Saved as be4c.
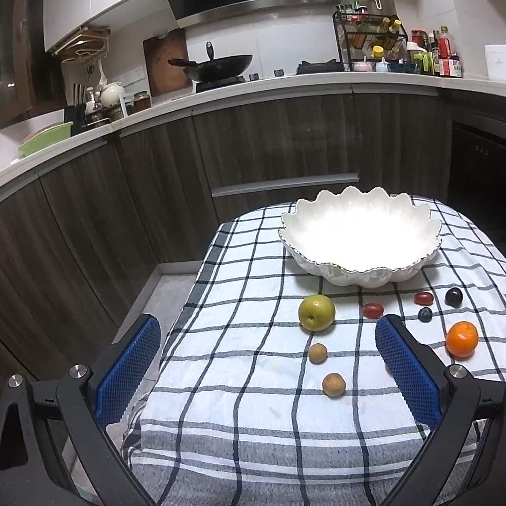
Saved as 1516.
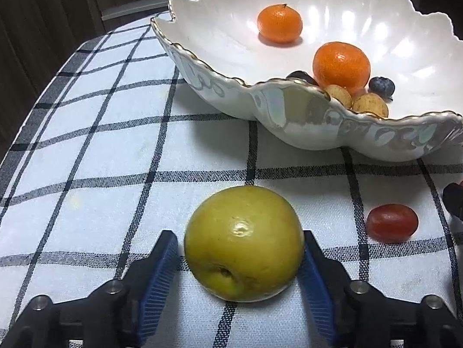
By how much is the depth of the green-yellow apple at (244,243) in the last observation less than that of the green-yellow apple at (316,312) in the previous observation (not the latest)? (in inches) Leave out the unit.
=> 8.8
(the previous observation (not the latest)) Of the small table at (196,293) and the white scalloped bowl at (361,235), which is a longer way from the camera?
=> white scalloped bowl
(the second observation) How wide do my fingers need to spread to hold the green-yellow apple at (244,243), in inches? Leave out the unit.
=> 1.8
